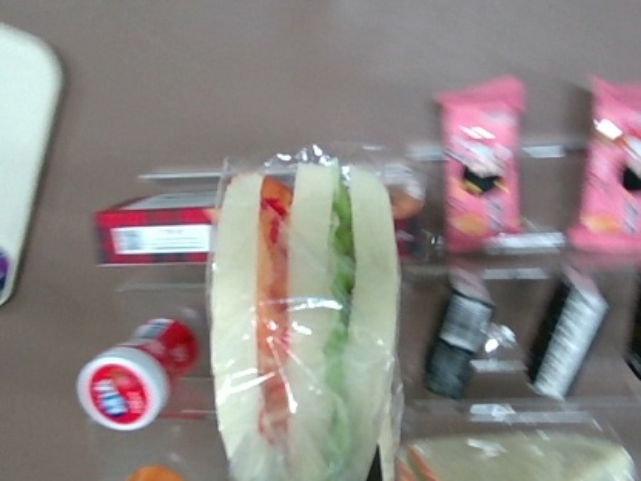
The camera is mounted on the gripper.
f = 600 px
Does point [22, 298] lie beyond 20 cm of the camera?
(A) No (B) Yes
B
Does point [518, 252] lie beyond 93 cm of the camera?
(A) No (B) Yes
A
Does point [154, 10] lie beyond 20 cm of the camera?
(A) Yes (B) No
A
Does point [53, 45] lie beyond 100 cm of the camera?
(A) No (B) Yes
A
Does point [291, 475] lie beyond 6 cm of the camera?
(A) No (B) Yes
B
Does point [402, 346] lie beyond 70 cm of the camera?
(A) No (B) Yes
A
